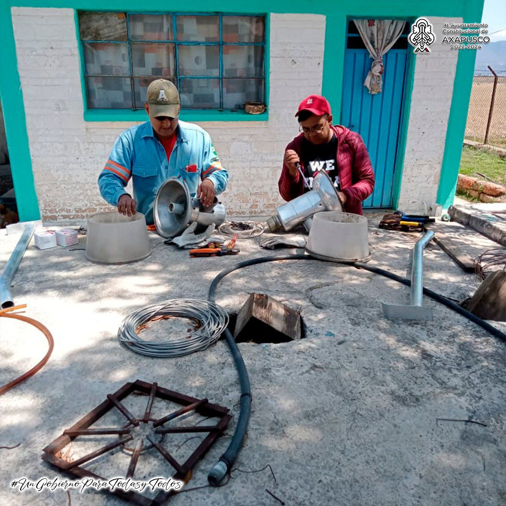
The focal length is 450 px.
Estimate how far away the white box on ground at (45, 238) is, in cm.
425.0
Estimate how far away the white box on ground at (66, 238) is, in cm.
433.2
